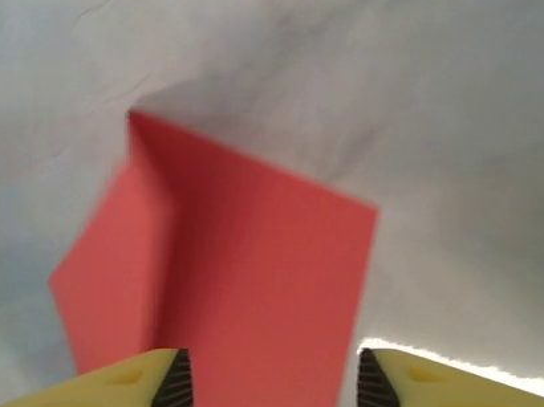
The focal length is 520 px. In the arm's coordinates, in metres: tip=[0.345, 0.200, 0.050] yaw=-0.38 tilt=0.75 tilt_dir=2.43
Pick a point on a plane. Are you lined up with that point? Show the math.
Plane: at (246, 268)
Going straight down, the gripper lands at: (387, 296)
Error right in the image ≈ -0.046 m
Error up in the image ≈ -0.006 m (measured parallel to the ground, though from here the point appears above the landing spot)
Image right, in the arm's axes = (cos(yaw), sin(yaw)) = (cos(-0.38), sin(-0.38)) = (0.929, -0.371)
Image up, in the arm's axes = (-sin(yaw), cos(yaw)) = (0.371, 0.929)
Move = error right · image right + error up · image up = -0.046 · (0.929, -0.371) + (-0.006) · (0.371, 0.929) = (-0.045, 0.011) m
Target = tip + move = (0.345, 0.200) + (-0.045, 0.011) = (0.300, 0.211) m
Length of the move = √((-0.045)² + 0.011²) = 0.046 m
Lined up (within 0.02 m)? 0.046 ≥ 0.02, so no
